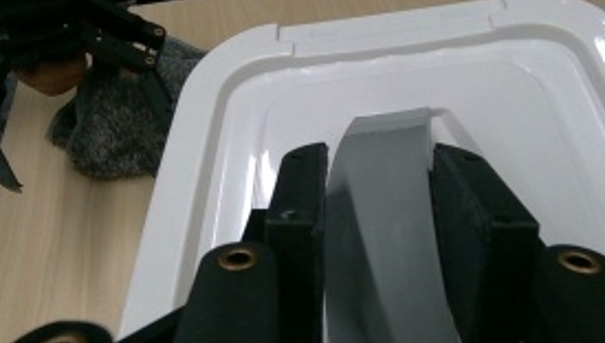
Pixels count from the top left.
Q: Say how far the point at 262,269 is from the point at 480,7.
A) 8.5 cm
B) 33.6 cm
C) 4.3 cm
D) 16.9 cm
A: D
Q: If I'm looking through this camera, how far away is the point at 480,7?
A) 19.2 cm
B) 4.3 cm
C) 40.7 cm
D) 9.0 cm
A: A
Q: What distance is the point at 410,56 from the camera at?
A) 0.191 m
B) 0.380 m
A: A
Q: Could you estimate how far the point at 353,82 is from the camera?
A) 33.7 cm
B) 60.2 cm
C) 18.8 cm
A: C
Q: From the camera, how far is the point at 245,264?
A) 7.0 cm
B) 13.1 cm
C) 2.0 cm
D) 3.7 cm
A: A
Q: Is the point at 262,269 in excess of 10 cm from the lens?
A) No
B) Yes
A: A
